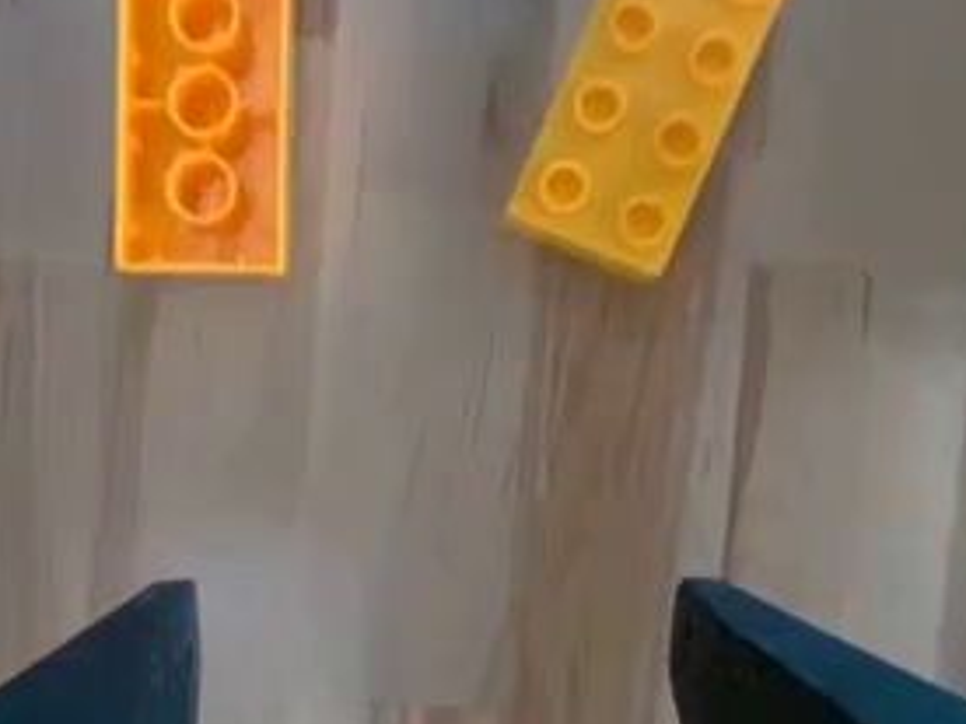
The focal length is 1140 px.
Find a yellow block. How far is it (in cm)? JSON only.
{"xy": [649, 89], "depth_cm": 21.3}
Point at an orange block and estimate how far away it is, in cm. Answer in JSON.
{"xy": [204, 99], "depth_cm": 21.4}
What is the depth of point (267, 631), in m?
0.24
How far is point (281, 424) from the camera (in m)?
0.24
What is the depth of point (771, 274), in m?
0.23
